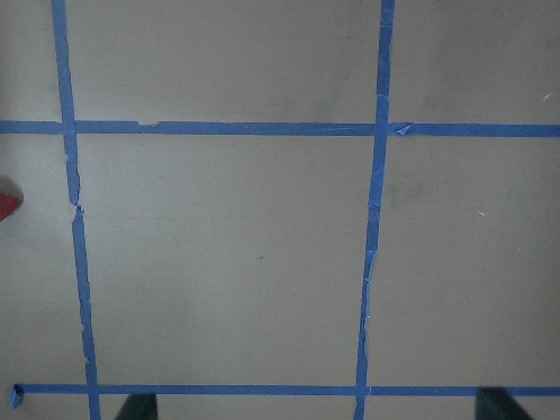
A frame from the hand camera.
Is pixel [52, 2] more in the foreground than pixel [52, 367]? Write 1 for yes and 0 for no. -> 1
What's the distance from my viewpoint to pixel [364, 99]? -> 40.3 cm.
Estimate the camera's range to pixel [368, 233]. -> It's 43.3 cm away.
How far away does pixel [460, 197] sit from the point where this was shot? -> I'd say 42.6 cm.
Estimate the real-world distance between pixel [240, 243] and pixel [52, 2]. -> My estimate is 23.0 cm.
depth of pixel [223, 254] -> I'd estimate 43.6 cm.
